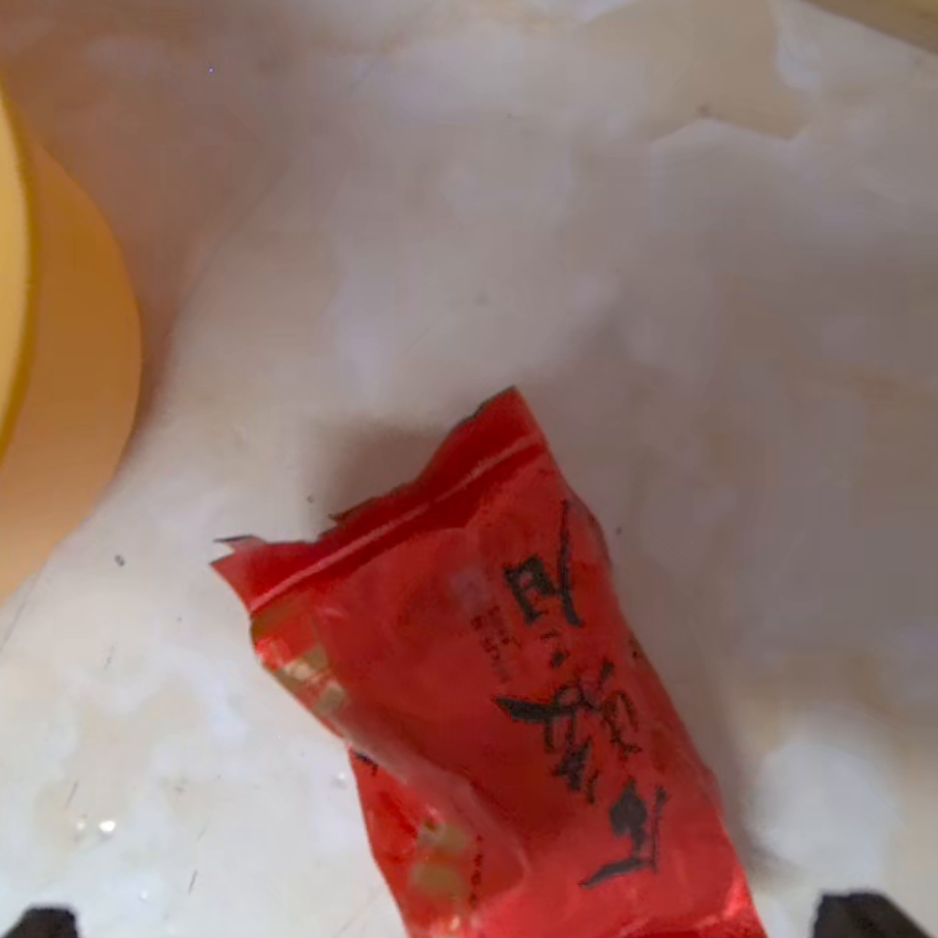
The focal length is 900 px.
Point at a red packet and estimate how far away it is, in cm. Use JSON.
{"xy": [442, 634], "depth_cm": 13.7}
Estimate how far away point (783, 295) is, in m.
0.165
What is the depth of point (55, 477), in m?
0.145
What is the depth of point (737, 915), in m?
0.146
